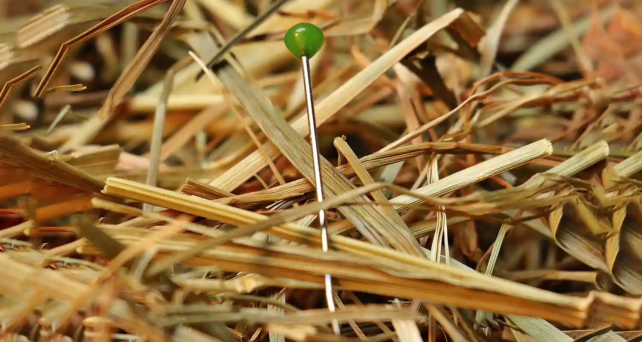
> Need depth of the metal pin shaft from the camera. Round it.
Estimated at 3 inches.
